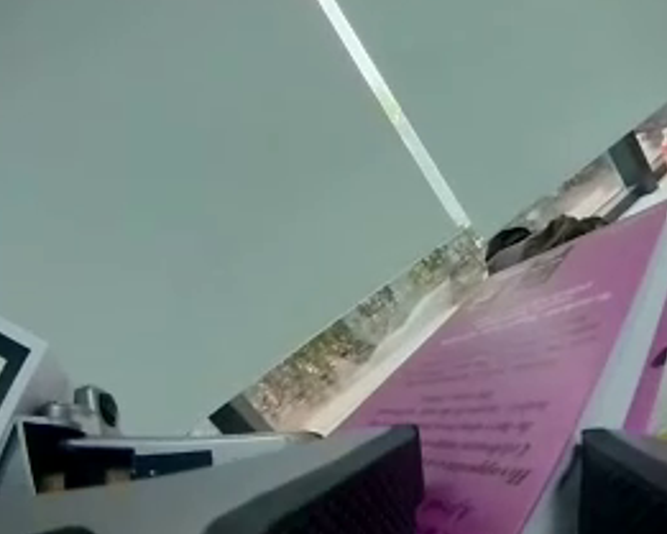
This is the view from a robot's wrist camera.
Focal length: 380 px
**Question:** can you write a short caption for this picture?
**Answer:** a tilted gripper's-eye view of a printed sheet and some clutter under a plain grey-green surface.

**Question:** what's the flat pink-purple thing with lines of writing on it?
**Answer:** a printed sheet or poster

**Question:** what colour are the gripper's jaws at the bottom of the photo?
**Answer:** they're a dark grey, close to black.

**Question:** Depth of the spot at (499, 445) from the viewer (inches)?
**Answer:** 4.2 inches, roughly.

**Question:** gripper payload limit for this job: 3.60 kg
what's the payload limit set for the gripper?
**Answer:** 3.60 kg

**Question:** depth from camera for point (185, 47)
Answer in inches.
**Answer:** 38.2 inches or so.

